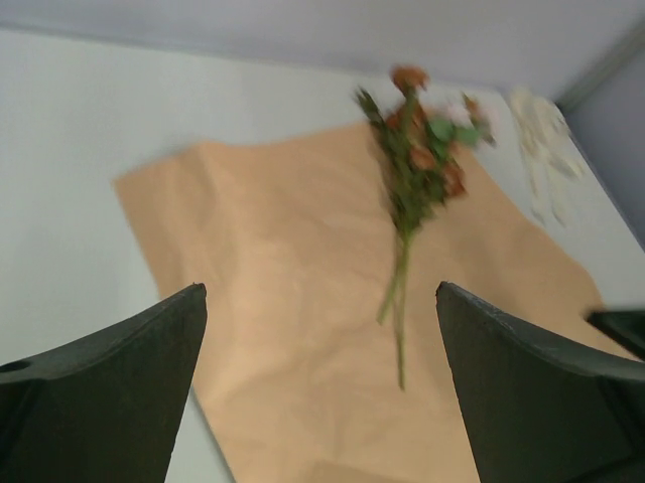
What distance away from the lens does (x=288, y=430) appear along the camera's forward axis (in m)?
0.373

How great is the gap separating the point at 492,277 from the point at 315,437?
1.077 feet

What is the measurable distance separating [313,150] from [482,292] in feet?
0.998

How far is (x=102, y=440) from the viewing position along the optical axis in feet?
0.260

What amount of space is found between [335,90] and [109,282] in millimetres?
452

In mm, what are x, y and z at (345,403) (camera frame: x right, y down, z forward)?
(20, 163, 403)

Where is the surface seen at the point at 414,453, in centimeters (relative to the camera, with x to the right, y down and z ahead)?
(9.1, 21.5, 40.2)

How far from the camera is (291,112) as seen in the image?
58.7cm

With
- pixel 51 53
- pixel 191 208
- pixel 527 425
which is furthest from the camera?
pixel 51 53

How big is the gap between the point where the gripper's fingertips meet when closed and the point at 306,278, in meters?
0.303

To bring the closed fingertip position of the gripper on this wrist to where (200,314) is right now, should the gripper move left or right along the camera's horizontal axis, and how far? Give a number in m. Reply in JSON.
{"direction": "left", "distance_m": 0.043}

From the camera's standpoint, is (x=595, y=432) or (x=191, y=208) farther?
(x=191, y=208)

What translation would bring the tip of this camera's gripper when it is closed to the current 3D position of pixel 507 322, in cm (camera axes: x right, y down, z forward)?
(4.9, 0.2, -4.8)

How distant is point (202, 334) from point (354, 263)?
13.83 inches

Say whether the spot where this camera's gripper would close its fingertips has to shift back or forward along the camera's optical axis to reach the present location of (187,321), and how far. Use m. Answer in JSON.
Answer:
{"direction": "back", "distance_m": 0.021}

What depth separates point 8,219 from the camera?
385 millimetres

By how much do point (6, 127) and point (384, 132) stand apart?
18.81 inches

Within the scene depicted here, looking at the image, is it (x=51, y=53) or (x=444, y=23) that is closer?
(x=51, y=53)

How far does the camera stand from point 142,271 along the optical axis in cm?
40.3

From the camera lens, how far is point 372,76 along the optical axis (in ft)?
2.285

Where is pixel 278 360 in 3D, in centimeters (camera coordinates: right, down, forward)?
(-4.8, 11.8, 39.9)

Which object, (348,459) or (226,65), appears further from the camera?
(226,65)

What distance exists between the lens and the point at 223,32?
1.898 feet

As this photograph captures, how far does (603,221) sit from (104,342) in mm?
825

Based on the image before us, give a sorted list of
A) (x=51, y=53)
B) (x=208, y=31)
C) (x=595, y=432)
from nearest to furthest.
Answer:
(x=595, y=432) → (x=51, y=53) → (x=208, y=31)

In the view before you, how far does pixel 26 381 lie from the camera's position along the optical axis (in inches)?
2.38

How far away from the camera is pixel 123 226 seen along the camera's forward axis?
1.375ft
